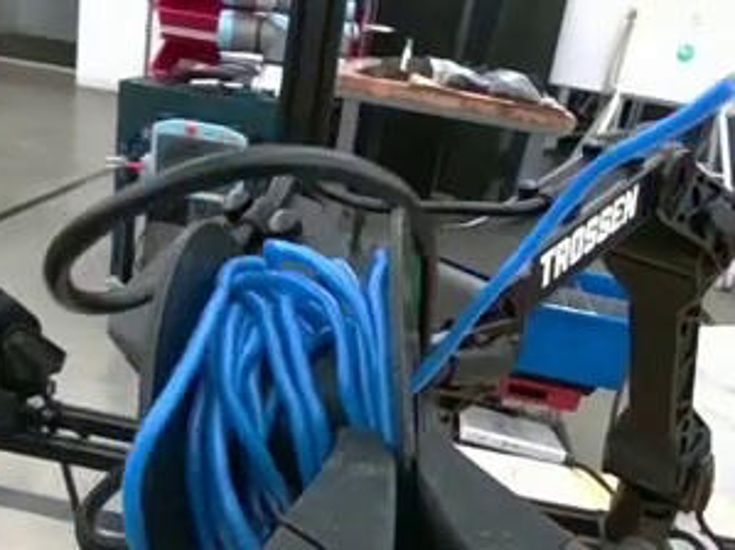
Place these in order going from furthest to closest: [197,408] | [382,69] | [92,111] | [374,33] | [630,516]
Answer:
1. [92,111]
2. [374,33]
3. [382,69]
4. [630,516]
5. [197,408]

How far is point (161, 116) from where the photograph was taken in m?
2.396

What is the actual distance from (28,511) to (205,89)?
4.226 ft

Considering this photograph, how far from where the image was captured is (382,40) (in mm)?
3737

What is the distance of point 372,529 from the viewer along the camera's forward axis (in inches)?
2.86

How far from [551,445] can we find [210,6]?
2.643 m

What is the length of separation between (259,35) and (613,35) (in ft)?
9.002

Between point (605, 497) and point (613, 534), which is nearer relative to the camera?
point (613, 534)

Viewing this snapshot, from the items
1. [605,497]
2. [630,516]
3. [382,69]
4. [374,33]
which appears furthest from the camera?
[374,33]

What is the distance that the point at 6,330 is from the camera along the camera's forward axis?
0.688 m

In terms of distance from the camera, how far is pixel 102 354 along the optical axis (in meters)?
2.523

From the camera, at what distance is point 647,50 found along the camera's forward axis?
453.2 centimetres

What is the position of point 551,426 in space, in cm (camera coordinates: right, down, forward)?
(52.1, 43.2, 226.5)

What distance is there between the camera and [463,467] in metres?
0.089

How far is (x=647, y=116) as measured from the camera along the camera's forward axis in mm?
4699

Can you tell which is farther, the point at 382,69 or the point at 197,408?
the point at 382,69

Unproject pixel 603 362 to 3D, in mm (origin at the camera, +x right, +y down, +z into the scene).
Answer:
(619, 233, 2119)

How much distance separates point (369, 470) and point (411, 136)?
334.2cm

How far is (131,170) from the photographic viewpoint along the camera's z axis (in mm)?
2469

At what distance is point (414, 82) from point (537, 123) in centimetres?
39.2

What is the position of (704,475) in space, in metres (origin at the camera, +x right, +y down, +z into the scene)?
(0.295, 0.177, 0.701)

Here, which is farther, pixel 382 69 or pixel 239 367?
pixel 382 69

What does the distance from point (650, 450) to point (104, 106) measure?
19.040 ft
